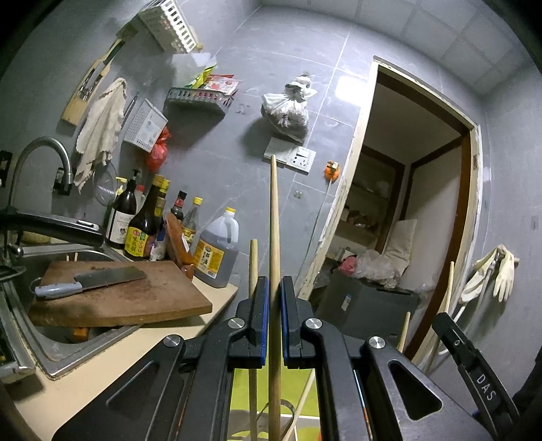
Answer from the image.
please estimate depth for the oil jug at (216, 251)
Approx. 24.6 in.
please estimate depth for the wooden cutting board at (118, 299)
Approx. 11.5 in.
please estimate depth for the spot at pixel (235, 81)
Approx. 27.0 in.
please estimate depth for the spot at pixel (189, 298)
Approx. 15.1 in.
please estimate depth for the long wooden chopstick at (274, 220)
Approx. 6.2 in.
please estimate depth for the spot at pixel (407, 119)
Approx. 50.9 in.
